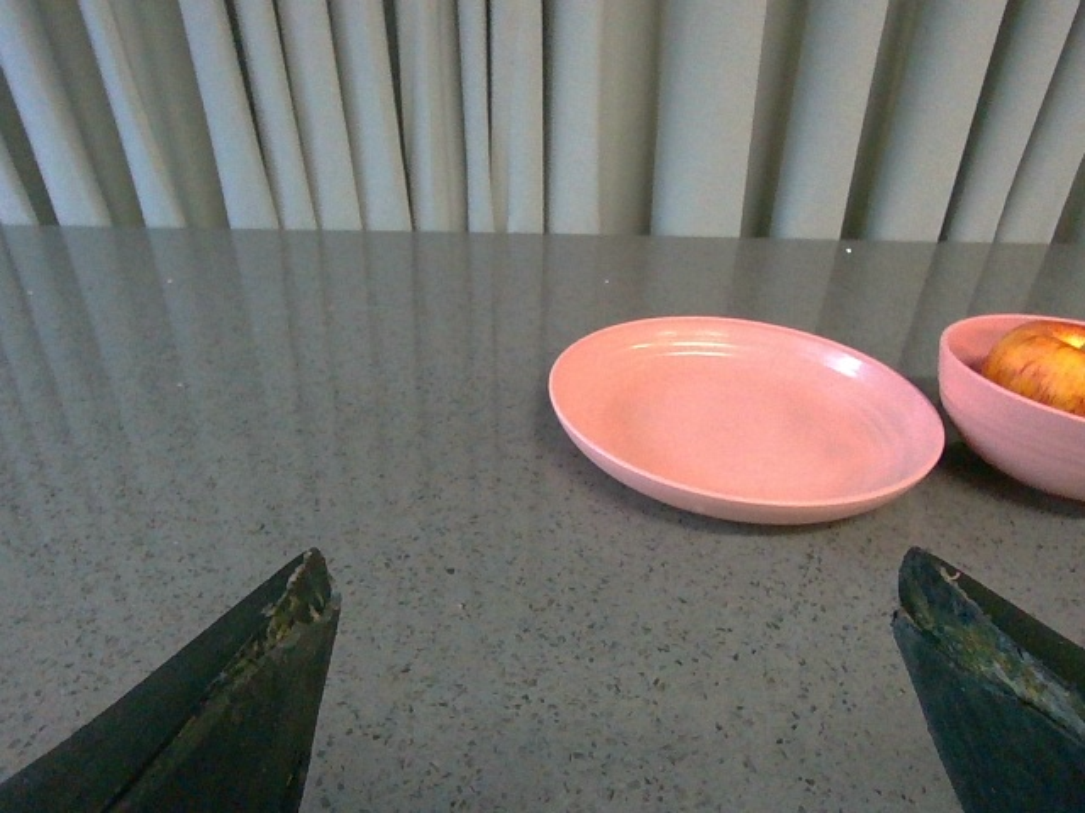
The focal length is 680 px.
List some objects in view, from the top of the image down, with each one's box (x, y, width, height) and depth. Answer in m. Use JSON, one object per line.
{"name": "white curtain", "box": [0, 0, 1085, 242], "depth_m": 0.657}
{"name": "pink bowl", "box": [939, 313, 146, 188], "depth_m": 0.284}
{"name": "pink plate", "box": [549, 317, 395, 206], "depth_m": 0.365}
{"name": "orange apple", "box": [980, 320, 105, 97], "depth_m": 0.313}

